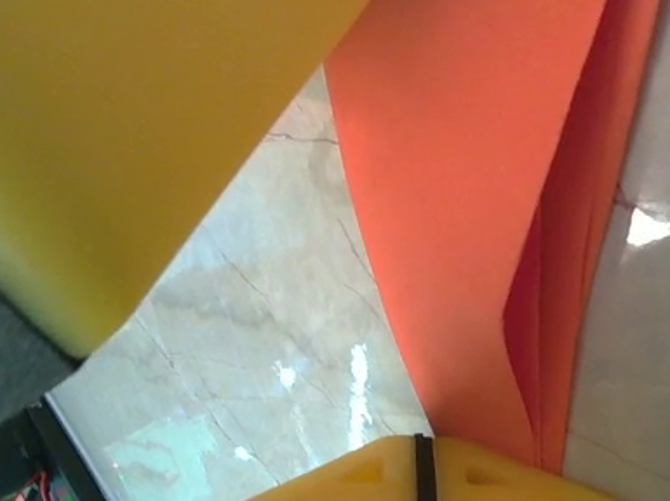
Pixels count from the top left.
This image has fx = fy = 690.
1. distance from camera to the paper near [498, 146]?
approximately 67mm
2. Shift the hand to face the paper near [498, 146]: how much over and up or down?
right 6mm, then up 49mm
